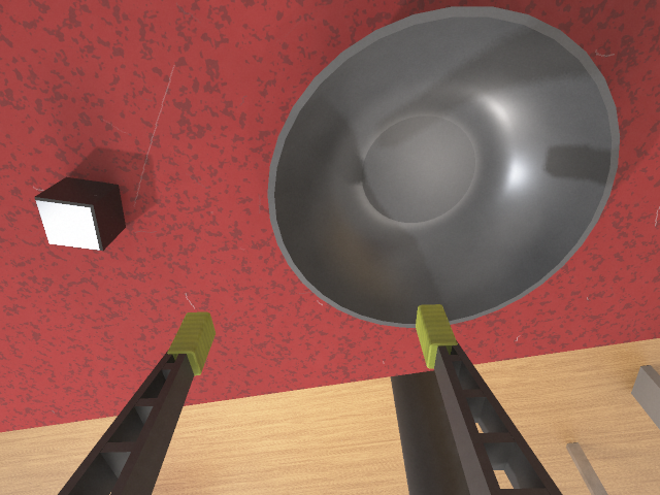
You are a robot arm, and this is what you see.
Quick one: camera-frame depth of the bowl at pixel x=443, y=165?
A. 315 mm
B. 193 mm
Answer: B. 193 mm
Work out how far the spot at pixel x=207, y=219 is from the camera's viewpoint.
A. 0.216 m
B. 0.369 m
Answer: A. 0.216 m
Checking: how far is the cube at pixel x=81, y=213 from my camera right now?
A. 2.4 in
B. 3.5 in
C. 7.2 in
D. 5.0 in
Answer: C. 7.2 in
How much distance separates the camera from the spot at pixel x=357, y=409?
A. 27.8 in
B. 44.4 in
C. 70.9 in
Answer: C. 70.9 in
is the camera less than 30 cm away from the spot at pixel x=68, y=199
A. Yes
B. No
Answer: A. Yes
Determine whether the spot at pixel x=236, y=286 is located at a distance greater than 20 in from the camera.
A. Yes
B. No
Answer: B. No
